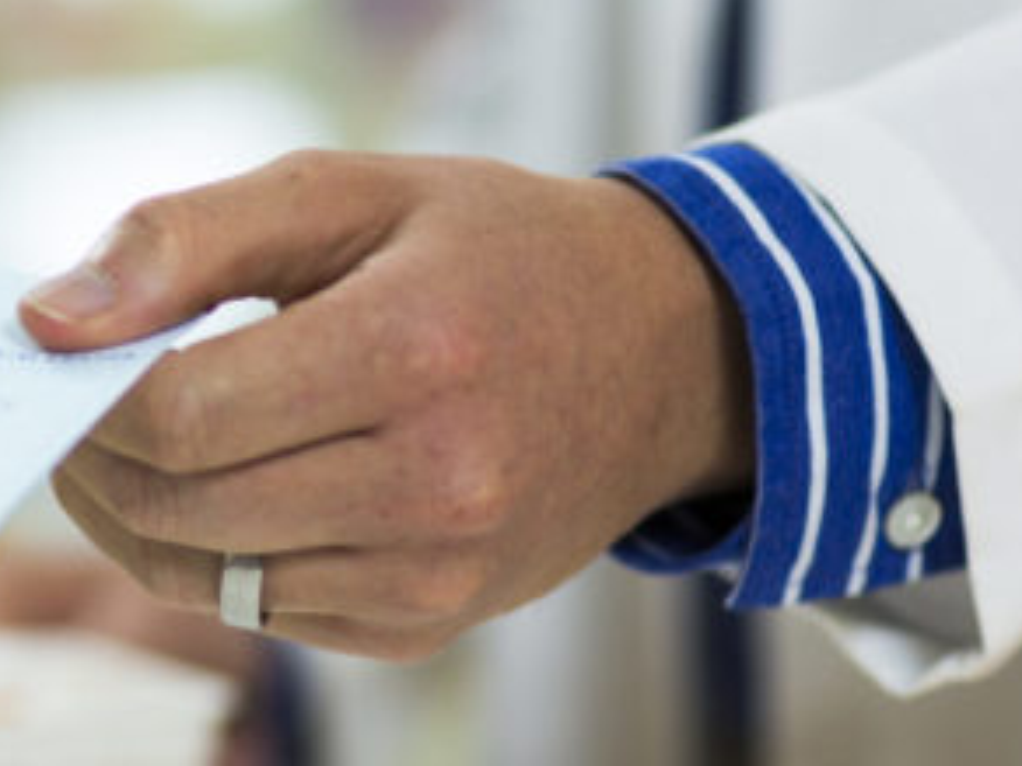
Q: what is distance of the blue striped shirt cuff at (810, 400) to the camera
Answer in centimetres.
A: Roughly 68.8 centimetres.
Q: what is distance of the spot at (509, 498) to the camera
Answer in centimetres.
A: Roughly 65.5 centimetres.
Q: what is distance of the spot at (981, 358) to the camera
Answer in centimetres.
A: Roughly 69.4 centimetres.
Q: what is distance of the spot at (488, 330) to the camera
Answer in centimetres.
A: Roughly 65.2 centimetres.
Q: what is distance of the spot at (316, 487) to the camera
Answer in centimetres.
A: Roughly 64.6 centimetres.
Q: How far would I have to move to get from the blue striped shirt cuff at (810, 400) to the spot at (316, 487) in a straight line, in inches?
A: 3.6 inches
